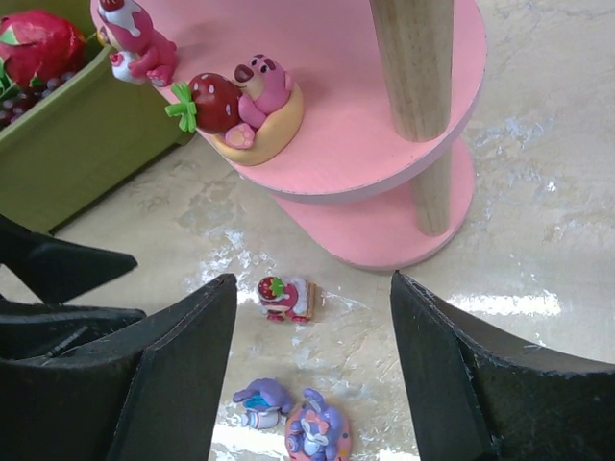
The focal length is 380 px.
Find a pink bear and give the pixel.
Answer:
(252,104)

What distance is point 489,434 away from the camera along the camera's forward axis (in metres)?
0.067

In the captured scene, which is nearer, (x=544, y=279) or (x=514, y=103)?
(x=544, y=279)

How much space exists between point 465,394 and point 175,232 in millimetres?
457

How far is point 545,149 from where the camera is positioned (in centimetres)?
36.8

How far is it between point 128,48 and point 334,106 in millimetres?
149

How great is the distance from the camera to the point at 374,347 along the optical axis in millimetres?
361

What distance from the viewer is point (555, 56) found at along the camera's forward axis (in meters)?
0.395

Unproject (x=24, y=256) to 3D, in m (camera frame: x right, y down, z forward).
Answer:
(-0.220, 0.015, 0.282)

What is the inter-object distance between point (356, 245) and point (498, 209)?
0.141 metres

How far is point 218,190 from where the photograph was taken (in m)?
0.479

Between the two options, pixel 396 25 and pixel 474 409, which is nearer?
pixel 474 409

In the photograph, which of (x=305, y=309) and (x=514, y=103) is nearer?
(x=305, y=309)

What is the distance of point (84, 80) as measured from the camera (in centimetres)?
36.5

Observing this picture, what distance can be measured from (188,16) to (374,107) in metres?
0.187

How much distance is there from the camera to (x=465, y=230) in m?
0.368

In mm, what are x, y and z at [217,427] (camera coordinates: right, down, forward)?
(-100, 196, 384)

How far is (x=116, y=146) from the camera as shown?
18.14 inches
